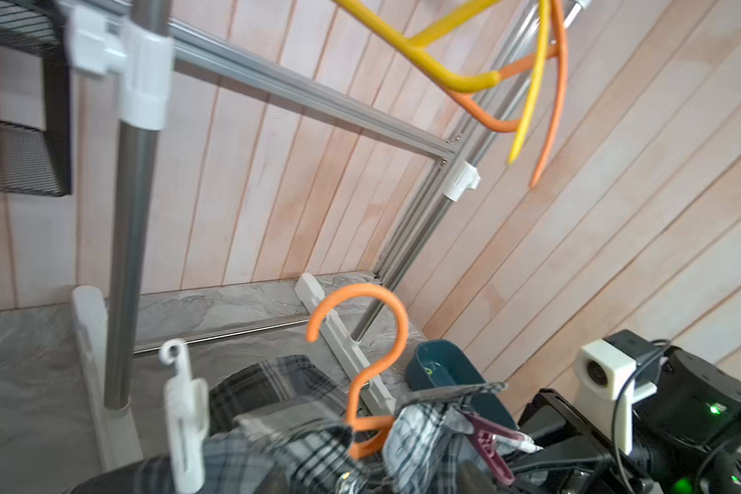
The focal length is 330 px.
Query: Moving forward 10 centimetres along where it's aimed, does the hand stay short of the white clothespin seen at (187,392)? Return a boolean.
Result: False
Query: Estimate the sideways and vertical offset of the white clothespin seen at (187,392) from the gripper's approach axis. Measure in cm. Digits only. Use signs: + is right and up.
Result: -10.1, -4.3
